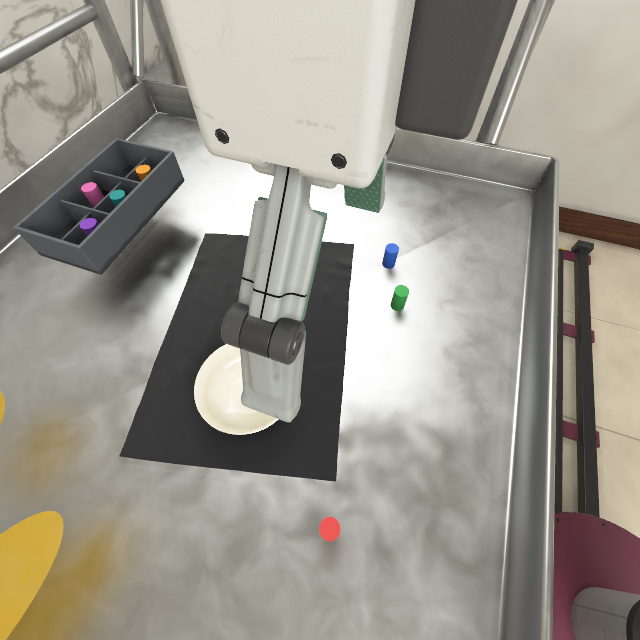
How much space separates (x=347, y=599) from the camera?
1.399 ft

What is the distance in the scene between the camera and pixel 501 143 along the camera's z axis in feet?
5.19

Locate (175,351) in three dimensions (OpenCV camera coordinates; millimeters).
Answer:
(-248, 54, 604)

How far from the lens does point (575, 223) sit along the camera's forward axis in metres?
1.74

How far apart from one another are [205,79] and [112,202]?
67.0cm

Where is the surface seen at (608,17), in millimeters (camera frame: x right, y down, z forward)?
(949, -995, 1158)

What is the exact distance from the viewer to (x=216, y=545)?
456 millimetres

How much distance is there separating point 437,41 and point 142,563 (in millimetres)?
580

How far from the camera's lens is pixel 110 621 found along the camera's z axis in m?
0.42

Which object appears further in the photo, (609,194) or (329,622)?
(609,194)

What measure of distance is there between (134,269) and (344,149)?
722 mm

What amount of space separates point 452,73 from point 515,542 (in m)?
0.53

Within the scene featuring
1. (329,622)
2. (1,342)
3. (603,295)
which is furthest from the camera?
(603,295)

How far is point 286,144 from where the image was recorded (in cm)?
9.2

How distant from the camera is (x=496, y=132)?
736mm

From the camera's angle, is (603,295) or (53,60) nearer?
(53,60)

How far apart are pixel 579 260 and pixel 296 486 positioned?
1782 millimetres

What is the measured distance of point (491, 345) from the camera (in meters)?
0.61

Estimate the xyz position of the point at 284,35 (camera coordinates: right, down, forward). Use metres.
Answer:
(-0.007, -0.058, 0.072)

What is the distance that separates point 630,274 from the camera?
165.8 cm

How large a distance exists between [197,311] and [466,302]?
49.7 cm

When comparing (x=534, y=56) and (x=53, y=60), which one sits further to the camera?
(x=534, y=56)

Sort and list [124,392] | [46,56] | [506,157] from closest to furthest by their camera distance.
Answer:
[124,392], [506,157], [46,56]
